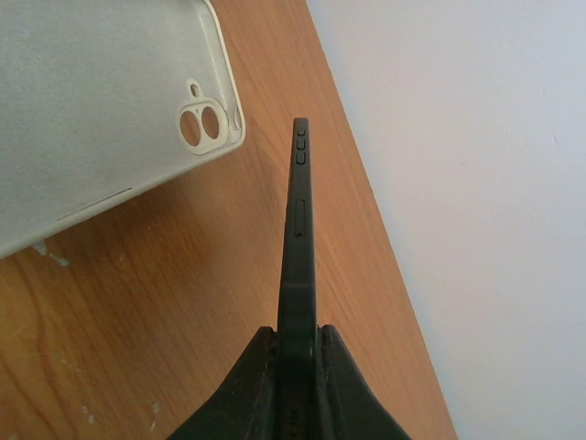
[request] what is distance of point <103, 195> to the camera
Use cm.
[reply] 14.6 cm
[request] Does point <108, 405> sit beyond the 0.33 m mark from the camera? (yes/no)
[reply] no
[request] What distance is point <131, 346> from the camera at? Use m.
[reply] 0.150 m
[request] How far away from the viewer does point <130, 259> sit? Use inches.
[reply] 6.3 in
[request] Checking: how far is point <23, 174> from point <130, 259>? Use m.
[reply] 0.055 m
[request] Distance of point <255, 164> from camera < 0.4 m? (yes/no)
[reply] yes
